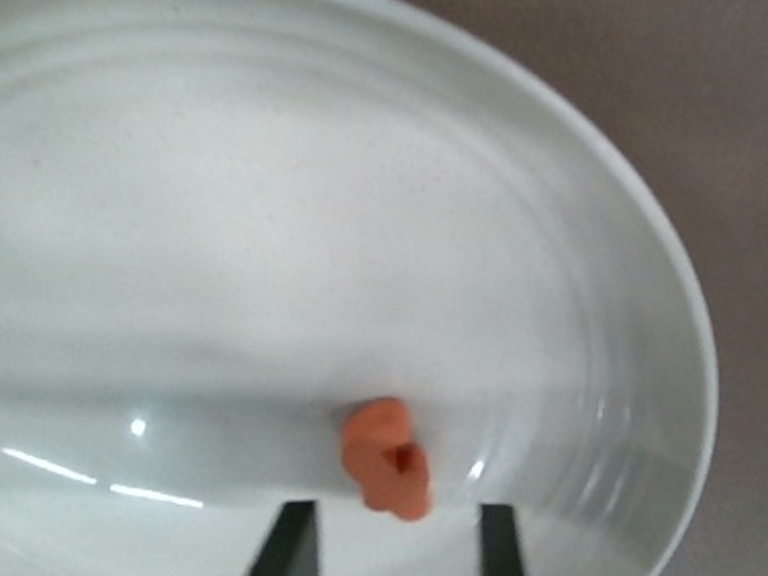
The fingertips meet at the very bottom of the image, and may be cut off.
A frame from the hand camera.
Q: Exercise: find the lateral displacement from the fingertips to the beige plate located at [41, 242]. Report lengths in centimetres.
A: 6.7 centimetres left.
